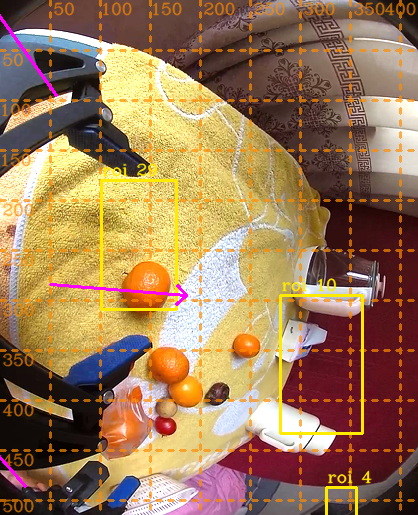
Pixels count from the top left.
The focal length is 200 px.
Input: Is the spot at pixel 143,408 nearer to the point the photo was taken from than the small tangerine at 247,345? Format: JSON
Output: {"value": true}
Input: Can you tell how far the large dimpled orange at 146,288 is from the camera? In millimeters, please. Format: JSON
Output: {"value_mm": 130}
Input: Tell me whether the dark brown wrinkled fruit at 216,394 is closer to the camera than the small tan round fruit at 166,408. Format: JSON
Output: {"value": false}
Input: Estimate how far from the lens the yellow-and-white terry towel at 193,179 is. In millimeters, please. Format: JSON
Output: {"value_mm": 181}
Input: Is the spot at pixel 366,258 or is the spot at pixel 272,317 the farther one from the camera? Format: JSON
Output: {"value": "spot at pixel 366,258"}
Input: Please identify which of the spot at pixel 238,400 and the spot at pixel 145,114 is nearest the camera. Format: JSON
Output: {"value": "spot at pixel 145,114"}
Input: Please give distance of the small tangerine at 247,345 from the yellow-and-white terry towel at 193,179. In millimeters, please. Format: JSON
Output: {"value_mm": 220}
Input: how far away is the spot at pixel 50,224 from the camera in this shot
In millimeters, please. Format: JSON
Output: {"value_mm": 102}
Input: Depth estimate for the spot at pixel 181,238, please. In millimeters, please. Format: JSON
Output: {"value_mm": 186}
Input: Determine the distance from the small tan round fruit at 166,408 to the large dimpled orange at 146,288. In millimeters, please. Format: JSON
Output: {"value_mm": 154}
